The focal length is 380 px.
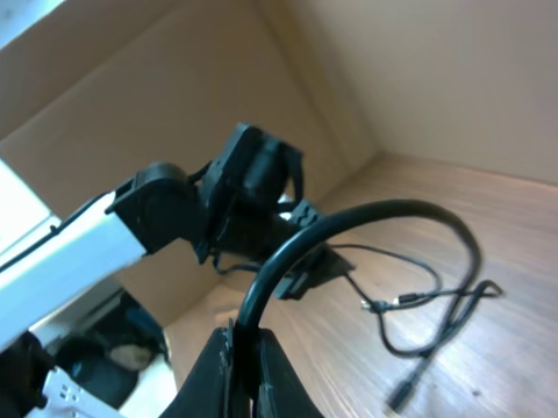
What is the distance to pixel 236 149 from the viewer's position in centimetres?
33.5

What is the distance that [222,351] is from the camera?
0.252 ft

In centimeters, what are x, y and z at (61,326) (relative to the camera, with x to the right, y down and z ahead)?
(-135.4, 73.4, 221.5)

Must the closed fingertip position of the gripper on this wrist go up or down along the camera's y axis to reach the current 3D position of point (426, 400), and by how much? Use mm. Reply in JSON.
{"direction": "down", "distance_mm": 226}

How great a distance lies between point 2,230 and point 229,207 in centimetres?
233.9

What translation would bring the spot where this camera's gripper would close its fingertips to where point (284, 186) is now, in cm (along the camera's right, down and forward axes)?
(1.3, -5.6, 26.1)

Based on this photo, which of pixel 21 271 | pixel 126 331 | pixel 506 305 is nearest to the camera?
pixel 21 271

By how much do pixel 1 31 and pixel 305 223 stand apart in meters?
2.267

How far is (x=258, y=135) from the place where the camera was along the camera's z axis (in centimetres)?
34.0

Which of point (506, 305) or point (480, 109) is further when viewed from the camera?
point (480, 109)

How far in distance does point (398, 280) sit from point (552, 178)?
318mm

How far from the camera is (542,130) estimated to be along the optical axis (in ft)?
2.128

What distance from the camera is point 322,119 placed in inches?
40.32

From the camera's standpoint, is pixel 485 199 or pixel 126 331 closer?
pixel 485 199

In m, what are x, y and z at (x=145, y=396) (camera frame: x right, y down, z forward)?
(-0.720, 1.014, 1.967)

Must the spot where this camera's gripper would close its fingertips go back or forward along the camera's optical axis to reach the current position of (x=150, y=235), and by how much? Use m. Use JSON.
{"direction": "forward", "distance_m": 0.221}

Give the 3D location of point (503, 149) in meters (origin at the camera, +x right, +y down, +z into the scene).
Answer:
(0.418, -0.112, 0.742)

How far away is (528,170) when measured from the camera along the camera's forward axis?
2.390ft

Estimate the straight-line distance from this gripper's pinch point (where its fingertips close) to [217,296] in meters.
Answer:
0.921

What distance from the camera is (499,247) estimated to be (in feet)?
2.163

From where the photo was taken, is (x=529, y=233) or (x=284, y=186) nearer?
(x=284, y=186)

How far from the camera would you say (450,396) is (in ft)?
1.701

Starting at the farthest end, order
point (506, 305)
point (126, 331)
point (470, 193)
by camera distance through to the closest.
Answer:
point (126, 331), point (470, 193), point (506, 305)

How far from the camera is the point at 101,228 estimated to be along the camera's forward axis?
11.92 inches

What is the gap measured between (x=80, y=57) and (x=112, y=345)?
1936 millimetres

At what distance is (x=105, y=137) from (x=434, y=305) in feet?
2.506

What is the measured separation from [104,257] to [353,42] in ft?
2.557
